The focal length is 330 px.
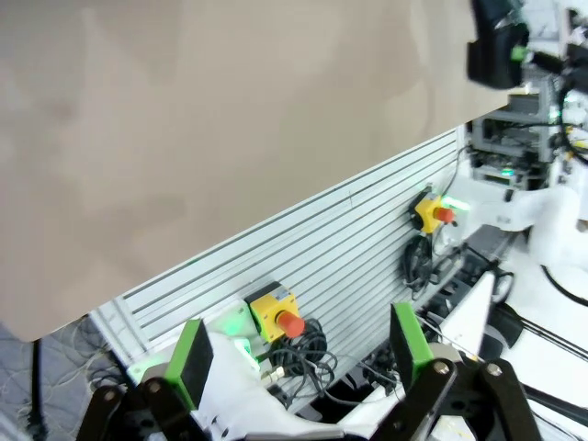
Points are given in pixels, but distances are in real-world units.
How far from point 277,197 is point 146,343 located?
0.33 metres

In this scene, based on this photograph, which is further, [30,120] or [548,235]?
[548,235]

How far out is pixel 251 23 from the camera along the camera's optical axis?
0.32 m

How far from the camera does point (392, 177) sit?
2.490ft

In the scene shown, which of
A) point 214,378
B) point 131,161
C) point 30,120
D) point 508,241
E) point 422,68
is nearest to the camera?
point 30,120

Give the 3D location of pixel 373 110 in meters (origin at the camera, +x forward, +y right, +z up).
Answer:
(0.465, 0.114, 0.170)

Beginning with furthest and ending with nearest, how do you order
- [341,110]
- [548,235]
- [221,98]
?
[548,235], [341,110], [221,98]

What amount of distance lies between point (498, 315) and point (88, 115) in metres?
3.09

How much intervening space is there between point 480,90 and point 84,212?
0.82 m

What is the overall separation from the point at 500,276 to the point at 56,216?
316.9cm

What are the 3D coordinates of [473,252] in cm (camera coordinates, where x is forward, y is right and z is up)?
(289.5, 170.4, -25.3)

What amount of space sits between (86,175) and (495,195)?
2.968 feet

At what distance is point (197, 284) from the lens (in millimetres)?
524

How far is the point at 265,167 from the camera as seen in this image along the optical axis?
1.250ft

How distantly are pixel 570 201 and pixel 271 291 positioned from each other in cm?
71.9

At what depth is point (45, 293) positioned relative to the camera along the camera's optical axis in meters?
0.26

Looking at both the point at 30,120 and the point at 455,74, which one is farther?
the point at 455,74

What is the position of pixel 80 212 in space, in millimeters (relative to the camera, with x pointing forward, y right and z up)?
(265, -200, 12)

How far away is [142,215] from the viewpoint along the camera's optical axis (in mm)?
307

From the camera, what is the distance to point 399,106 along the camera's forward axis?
19.66 inches

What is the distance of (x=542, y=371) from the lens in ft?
6.93

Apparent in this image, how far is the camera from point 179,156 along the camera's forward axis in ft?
1.03

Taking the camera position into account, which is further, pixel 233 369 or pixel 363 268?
pixel 363 268
